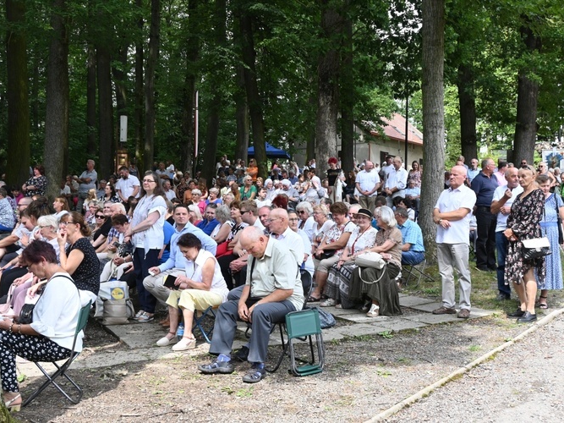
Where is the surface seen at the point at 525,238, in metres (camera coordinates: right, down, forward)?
(2.98, 0.34, 8.97)

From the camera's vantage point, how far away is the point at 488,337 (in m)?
8.12

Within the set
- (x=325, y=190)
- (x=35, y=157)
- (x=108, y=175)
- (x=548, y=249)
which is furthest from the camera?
(x=35, y=157)

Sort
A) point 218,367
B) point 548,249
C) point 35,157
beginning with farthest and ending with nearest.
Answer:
point 35,157 → point 548,249 → point 218,367

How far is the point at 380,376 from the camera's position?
6.60 m

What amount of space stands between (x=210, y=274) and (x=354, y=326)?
2011mm

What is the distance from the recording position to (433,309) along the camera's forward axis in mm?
9771

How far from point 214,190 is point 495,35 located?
10.2 meters

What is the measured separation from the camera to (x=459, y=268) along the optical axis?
9.16 m

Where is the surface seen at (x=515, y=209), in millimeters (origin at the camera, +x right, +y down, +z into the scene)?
(2906, -26, 9120)

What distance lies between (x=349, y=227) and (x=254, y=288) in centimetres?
388

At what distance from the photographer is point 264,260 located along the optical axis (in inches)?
272

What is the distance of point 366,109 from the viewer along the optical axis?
25.5m

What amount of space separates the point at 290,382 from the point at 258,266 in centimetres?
115

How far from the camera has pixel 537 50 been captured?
69.2 ft

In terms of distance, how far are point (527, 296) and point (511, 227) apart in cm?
87

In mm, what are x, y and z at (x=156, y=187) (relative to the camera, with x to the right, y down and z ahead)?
(-1663, -318, 9638)

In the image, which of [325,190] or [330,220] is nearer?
[330,220]

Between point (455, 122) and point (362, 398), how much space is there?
49.7 m

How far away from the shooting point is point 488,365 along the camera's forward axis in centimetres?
699

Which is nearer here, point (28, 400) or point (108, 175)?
point (28, 400)

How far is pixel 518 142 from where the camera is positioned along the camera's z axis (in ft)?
73.7

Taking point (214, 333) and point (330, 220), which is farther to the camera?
point (330, 220)
